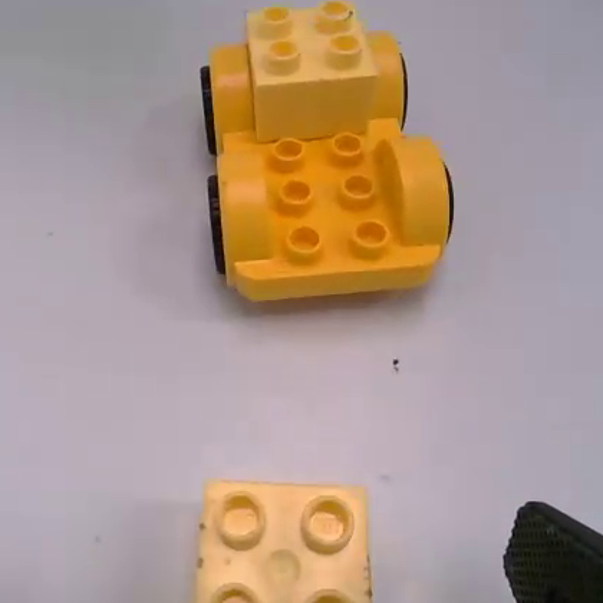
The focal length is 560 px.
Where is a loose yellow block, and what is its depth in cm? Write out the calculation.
Position in the image: (282, 595)
Edges: (195, 577), (371, 577)
Span in the image = 371 - 195 = 176 px
Physical span ≈ 3.1 cm
Depth = focal length · physical span / span in the image = 560 · 3.1 / 176 = 9.9 cm
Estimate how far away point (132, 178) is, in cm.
18.2
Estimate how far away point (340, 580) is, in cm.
10.0
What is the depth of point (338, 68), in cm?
14.4
